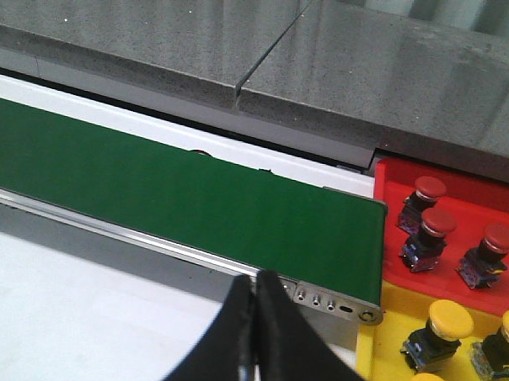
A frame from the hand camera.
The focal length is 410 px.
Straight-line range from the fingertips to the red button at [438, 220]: 0.403 m.
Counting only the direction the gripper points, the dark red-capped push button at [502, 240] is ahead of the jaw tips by 0.309 m.
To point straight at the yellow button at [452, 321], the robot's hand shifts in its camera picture down.
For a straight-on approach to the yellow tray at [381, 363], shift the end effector 0.121 m to the right and 0.228 m down.
